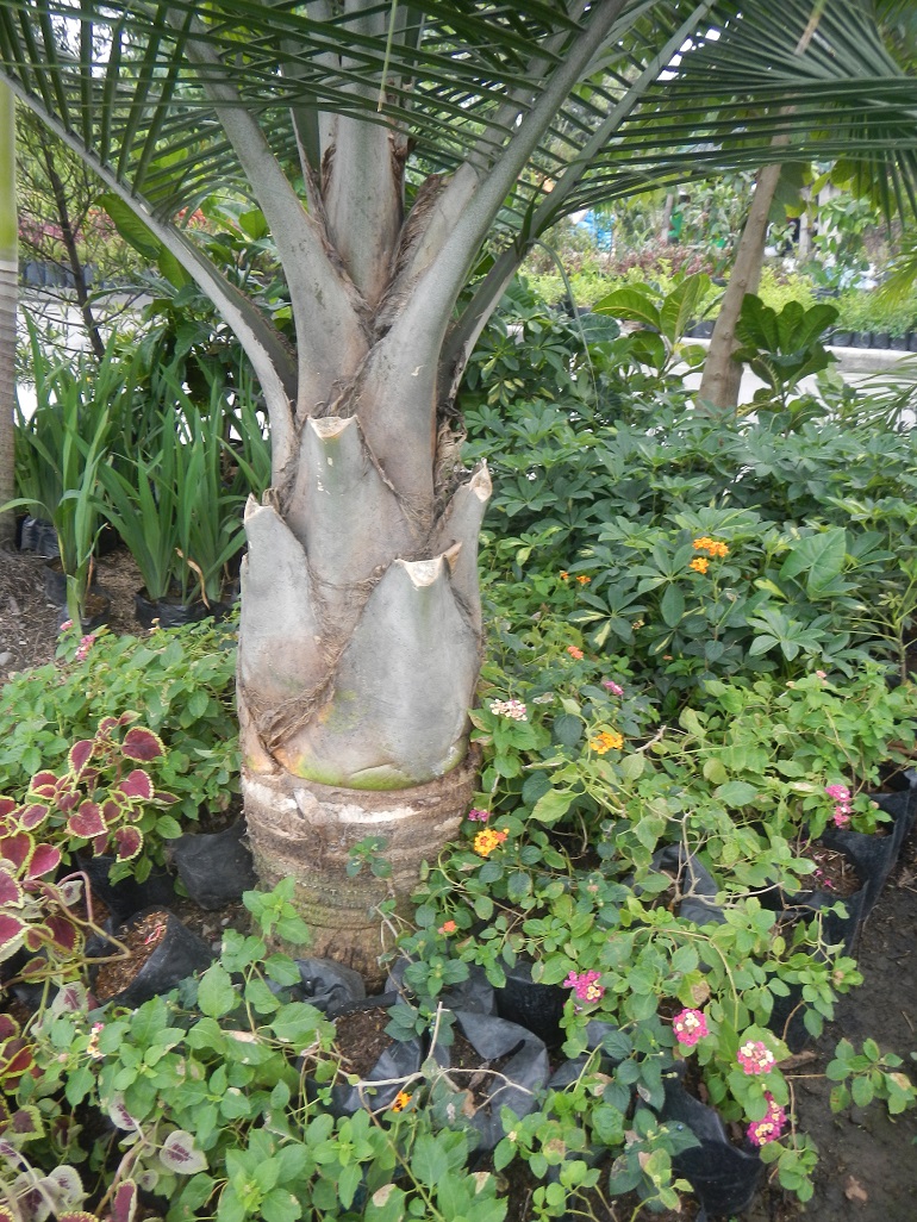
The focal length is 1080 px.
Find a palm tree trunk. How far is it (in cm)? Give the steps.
Pixel: (734, 297)
Edges: (715, 407), (771, 166)
Span in the image = sqrt((771 - 715)**2 + (407 - 166)**2) = 247 px
True span ~ 80.0 cm
Distance from the camera = focal length * true span / span in the image = 1080 * 80.0 / 247 = 349.8 cm
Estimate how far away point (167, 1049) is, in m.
1.14
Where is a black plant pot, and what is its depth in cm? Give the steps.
Pixel: (509, 1074)
Edges: (492, 1016), (501, 1139)
Span in the image = sqrt((501 - 492)**2 + (1139 - 1016)**2) = 123 px
True span ~ 14.8 cm
Distance from the camera = focal length * true span / span in the image = 1080 * 14.8 / 123 = 130.0 cm
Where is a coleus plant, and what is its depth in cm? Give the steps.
Pixel: (97, 792)
Edges: (36, 846), (162, 741)
Span in the image = sqrt((162 - 36)**2 + (846 - 741)**2) = 164 px
True span ~ 22.3 cm
Distance from the camera = focal length * true span / span in the image = 1080 * 22.3 / 164 = 146.9 cm
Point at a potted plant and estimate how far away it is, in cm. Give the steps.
Pixel: (178, 519)
Edges: (178, 622), (185, 403)
Span in the image = sqrt((185 - 178)**2 + (622 - 403)**2) = 219 px
True span ~ 48.9 cm
Distance from the camera = focal length * true span / span in the image = 1080 * 48.9 / 219 = 241.2 cm
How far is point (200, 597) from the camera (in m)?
2.49
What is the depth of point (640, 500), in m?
2.15
